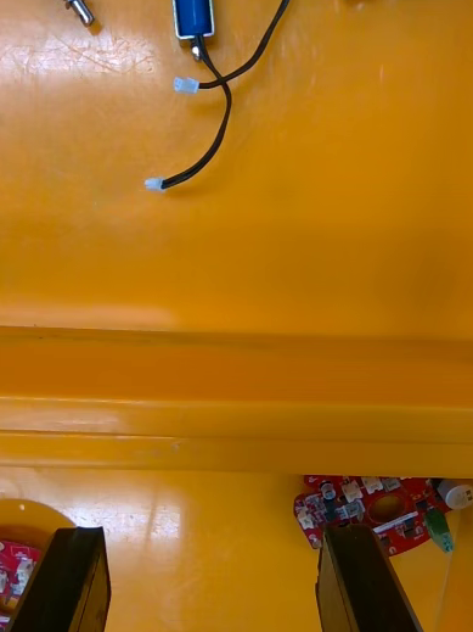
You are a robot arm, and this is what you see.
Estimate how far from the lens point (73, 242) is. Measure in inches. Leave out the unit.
8.6
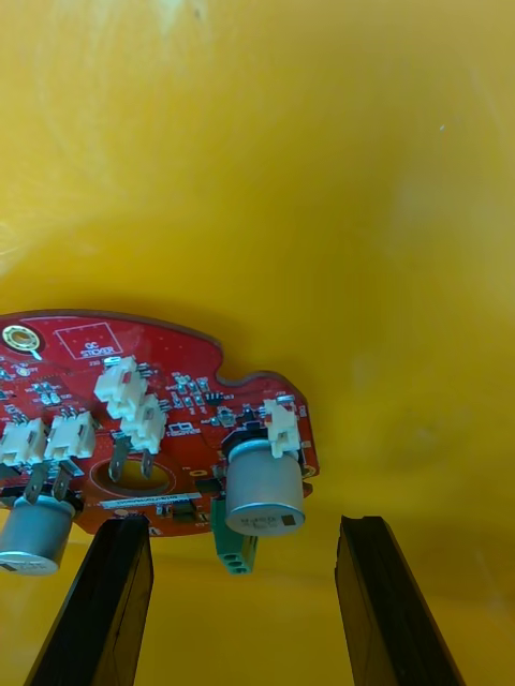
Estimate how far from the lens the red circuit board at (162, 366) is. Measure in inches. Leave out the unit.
3.0
